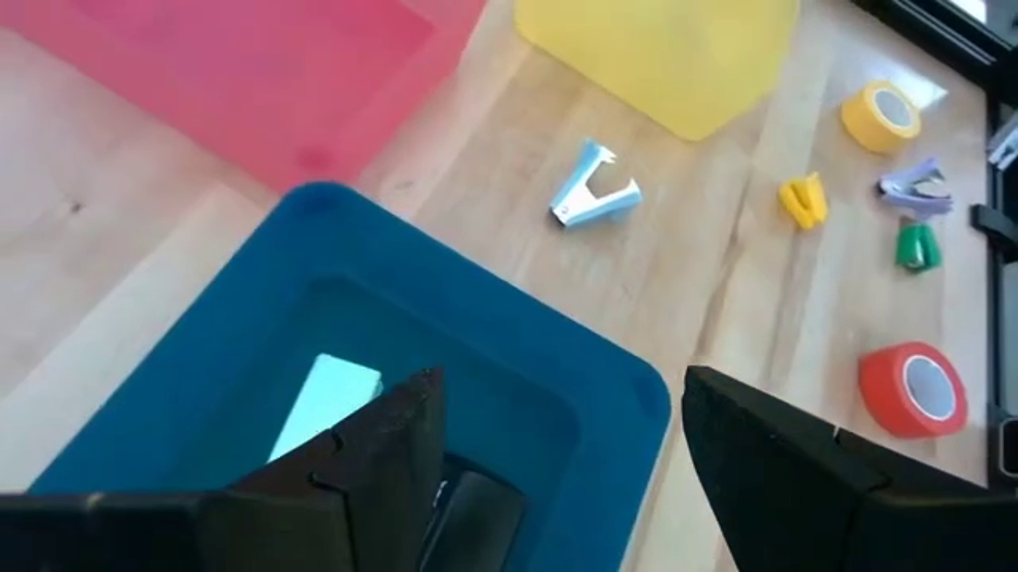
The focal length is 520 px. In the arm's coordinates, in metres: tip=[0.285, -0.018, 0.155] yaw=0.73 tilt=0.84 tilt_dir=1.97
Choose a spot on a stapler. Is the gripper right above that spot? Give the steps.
Stapler: pixel (326, 398)
Where the gripper would land: (424, 462)
Gap right in the image ≈ -0.047 m
Gap up in the image ≈ 0.019 m
Image right, in the arm's axes = (cos(yaw), sin(yaw)) = (cos(0.73), sin(0.73)) = (0.745, 0.667)
Image up, in the arm's axes = (-sin(yaw), cos(yaw)) = (-0.667, 0.745)
Move = gap right · image right + gap up · image up = -0.047 · (0.745, 0.667) + 0.019 · (-0.667, 0.745) = (-0.048, -0.017) m
Goal = tip + move = (0.285, -0.018) + (-0.048, -0.017) = (0.237, -0.035) m
Distance to move = √((-0.048)² + (-0.017)²) = 0.051 m
Lined up (within 0.02 m)? 0.051 ≥ 0.02, so no
